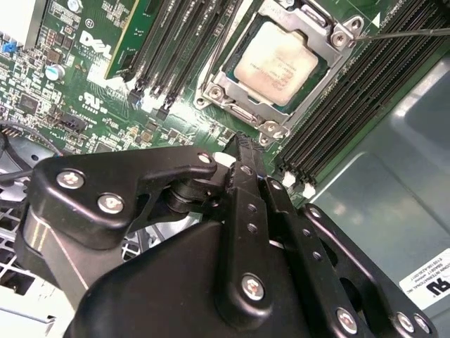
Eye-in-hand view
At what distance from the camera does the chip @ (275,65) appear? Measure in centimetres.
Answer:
about 17.5 cm
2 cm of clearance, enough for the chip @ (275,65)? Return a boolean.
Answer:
false
